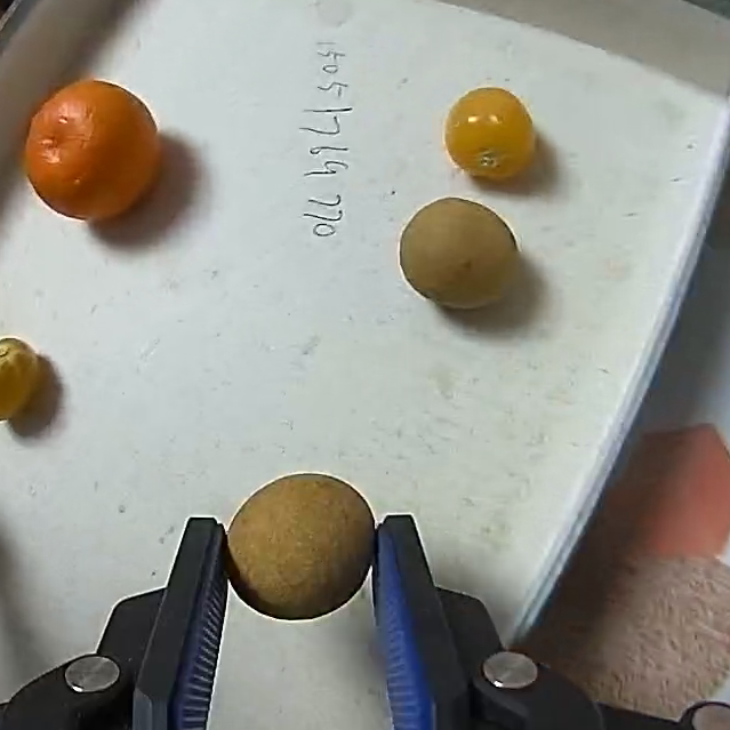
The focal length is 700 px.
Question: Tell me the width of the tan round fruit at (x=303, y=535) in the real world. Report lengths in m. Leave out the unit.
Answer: 0.024

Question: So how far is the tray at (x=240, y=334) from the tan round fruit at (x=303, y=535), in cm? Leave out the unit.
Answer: 7.7

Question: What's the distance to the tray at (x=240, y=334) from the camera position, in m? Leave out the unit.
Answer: 0.176

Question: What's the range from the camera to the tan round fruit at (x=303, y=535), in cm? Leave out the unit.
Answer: 10.9

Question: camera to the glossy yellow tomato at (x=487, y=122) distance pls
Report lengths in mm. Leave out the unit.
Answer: 149

